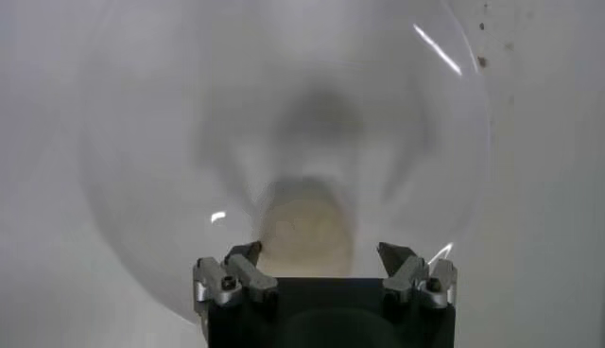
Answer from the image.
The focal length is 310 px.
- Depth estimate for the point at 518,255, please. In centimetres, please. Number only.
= 29.2
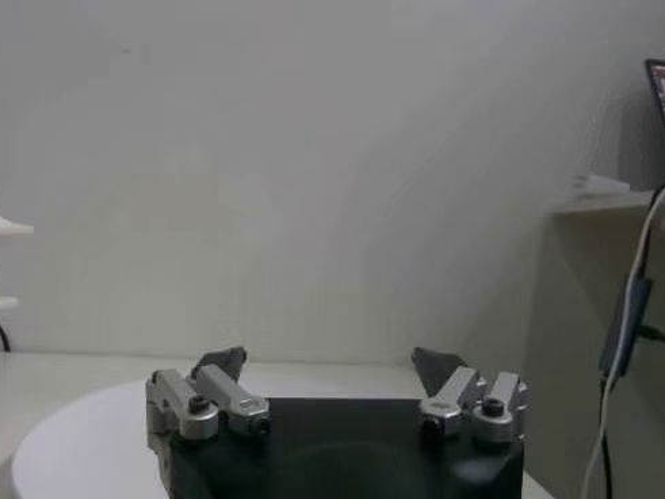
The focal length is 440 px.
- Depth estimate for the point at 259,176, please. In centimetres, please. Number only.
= 69.1
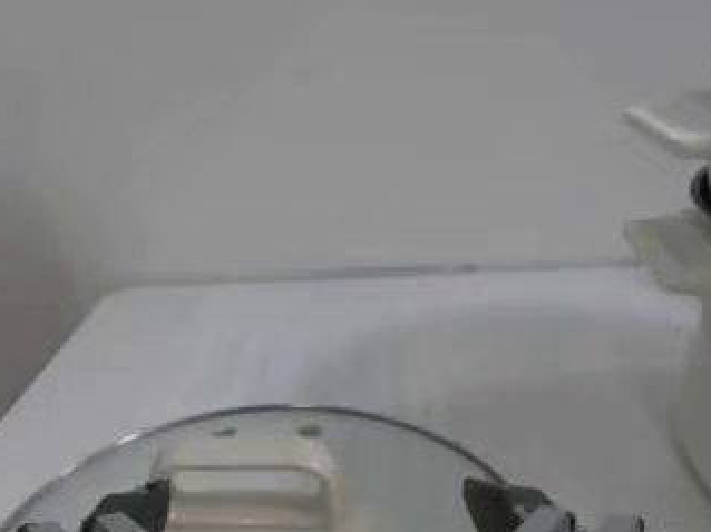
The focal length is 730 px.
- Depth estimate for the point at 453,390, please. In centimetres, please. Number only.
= 50.4
